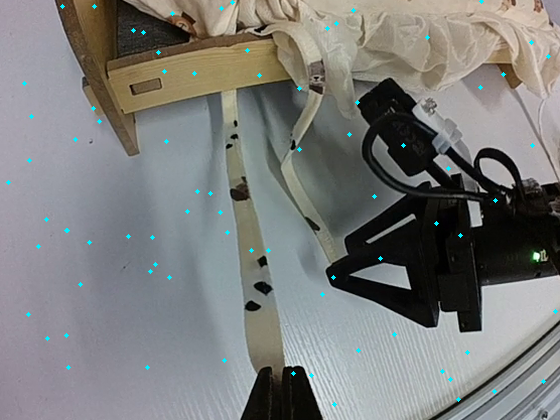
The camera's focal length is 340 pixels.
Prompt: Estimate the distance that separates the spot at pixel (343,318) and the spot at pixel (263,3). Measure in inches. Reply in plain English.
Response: Straight-line distance, the spot at pixel (343,318) to the spot at pixel (263,3): 9 in.

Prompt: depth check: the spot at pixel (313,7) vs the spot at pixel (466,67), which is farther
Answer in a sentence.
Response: Depth comparison of the spot at pixel (313,7) and the spot at pixel (466,67): the farther is the spot at pixel (466,67).

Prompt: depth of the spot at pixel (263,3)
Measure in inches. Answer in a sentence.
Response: Seen from the camera, the spot at pixel (263,3) lies at a depth of 8 in.

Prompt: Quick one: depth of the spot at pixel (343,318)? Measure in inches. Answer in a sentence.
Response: The camera sees the spot at pixel (343,318) at a depth of 10 in.

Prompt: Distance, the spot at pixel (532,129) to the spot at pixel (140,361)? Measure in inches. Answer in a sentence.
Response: The estimated distance from the spot at pixel (140,361) to the spot at pixel (532,129) is 20 in.

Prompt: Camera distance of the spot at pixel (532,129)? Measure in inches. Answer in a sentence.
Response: The spot at pixel (532,129) appears at a camera distance of 14 in.

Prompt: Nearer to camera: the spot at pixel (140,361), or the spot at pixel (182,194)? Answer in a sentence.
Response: Between the spot at pixel (140,361) and the spot at pixel (182,194), the one that comes first in depth is the spot at pixel (140,361).

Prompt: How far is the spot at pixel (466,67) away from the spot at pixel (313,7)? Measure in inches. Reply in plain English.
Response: Straight-line distance, the spot at pixel (466,67) to the spot at pixel (313,7): 6 in.

